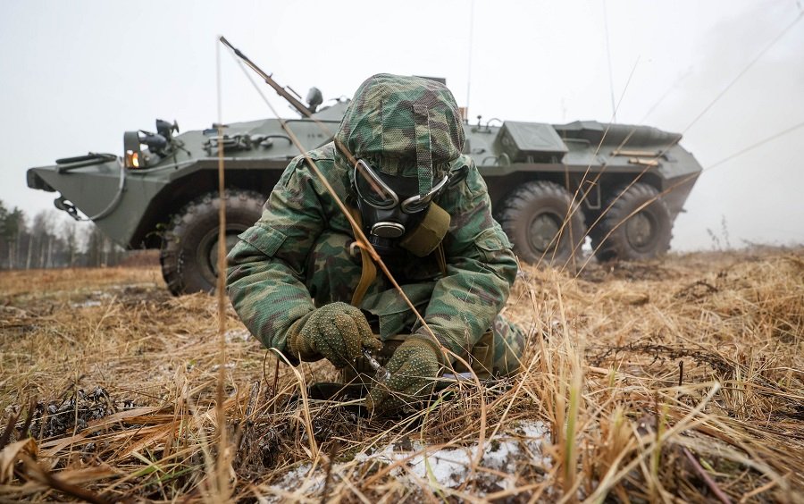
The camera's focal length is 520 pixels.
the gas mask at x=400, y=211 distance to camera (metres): 1.40
